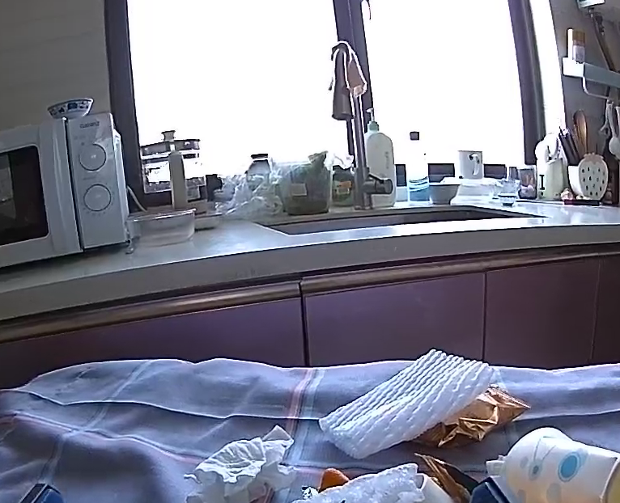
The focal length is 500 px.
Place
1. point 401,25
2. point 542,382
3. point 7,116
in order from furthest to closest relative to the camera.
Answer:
point 401,25
point 7,116
point 542,382

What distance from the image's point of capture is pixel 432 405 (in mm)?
296

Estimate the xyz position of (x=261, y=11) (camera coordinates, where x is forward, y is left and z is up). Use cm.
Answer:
(134.1, 12.4, 71.7)

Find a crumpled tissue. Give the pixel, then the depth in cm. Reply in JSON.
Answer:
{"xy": [238, 475], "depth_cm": 23.8}

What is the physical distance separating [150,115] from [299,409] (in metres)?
1.126

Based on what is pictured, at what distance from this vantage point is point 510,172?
5.249 feet

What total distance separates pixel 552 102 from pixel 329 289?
136.4cm

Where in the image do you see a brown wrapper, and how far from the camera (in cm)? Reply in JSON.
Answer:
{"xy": [473, 421], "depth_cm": 31.0}

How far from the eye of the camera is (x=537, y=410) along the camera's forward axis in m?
0.341

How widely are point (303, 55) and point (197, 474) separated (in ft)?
4.431

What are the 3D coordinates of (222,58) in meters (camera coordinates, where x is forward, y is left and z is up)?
(1.322, 0.234, 0.557)

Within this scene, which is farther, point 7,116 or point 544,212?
point 544,212

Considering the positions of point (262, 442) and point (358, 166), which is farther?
point (358, 166)

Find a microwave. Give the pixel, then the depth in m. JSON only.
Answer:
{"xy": [3, 203], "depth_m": 0.741}

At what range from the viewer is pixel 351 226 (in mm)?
1168

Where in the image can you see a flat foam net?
[408,405]

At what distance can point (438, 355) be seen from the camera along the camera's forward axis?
0.366 metres

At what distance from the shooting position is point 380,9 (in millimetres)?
1462

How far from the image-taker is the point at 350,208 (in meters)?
1.260

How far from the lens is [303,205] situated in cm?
120.5

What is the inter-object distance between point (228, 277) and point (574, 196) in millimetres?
1338
